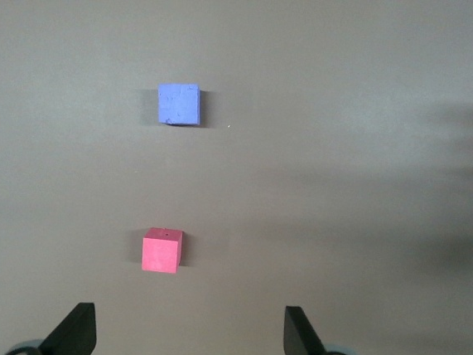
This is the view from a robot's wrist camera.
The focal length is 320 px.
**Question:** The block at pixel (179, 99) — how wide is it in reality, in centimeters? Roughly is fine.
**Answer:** 6 cm.

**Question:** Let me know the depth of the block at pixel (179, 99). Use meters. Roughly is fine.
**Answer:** 0.50 m.

